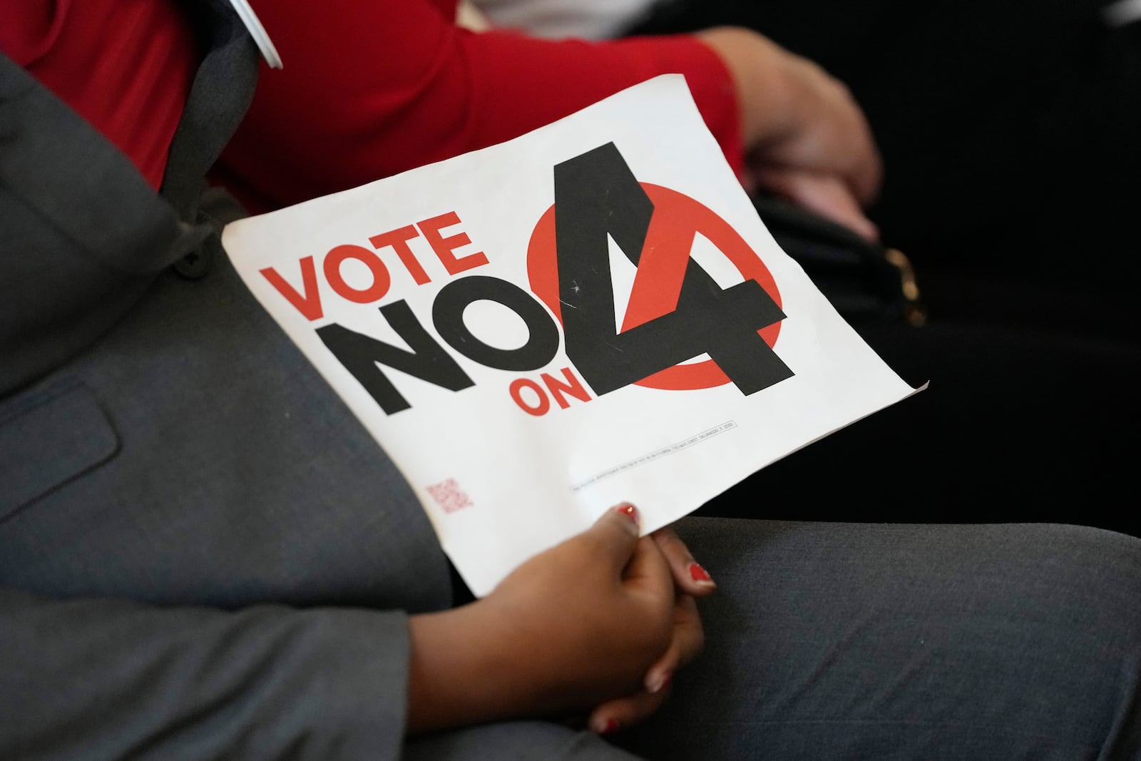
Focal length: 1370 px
Prompt: Give the 3D distance separating the white paper in background at <525, 406> and the black handbag at <846, 264>. Measure in cm.
Response: 35.7 centimeters

Prompt: So how far away from us is the white paper in background in this picture? Measure in cm.
Response: 60.7 centimeters

Prompt: How far is the surface at <110, 533> to the surface at <1126, 70>? Measure in cm.
Response: 81.0 centimeters

Prompt: checking depth order, the surface at <110, 533> or the black handbag nearer the camera?
Response: the surface at <110, 533>

Prompt: Can you tell me whether the surface at <1126, 70> or the surface at <336, 631> is closer to the camera?
Response: the surface at <336, 631>

Prompt: The surface at <336, 631> from the surface at <595, 126>, distance? Measure in cm.
Response: 28.5 centimeters

Prompt: Depth of the surface at <595, 126> from the viewer? Measure in cm.
Response: 68.2 centimeters

